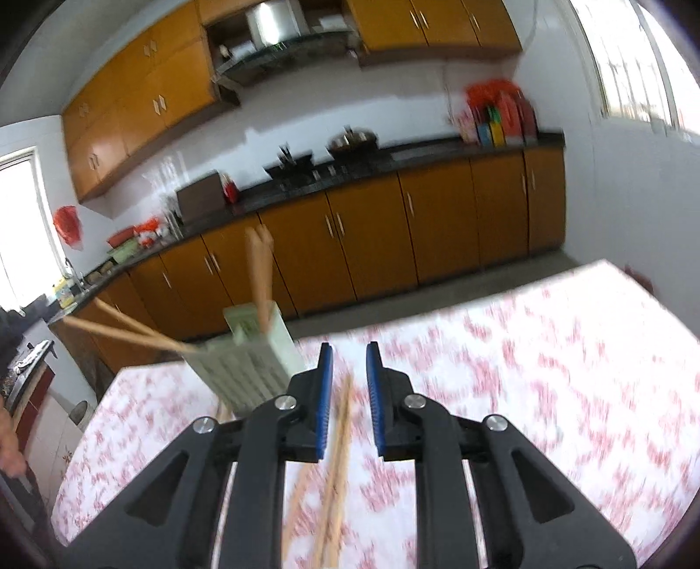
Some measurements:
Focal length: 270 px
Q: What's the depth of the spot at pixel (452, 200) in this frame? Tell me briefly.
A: Roughly 1.31 metres from the viewpoint.
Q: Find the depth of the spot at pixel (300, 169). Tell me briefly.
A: It's roughly 1.41 metres from the lens.
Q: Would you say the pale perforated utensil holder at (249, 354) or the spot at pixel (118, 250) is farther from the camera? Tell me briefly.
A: The spot at pixel (118, 250) is the more distant one.
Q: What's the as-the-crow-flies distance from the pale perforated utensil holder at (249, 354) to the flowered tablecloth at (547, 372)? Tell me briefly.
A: They're about 0.36 metres apart.
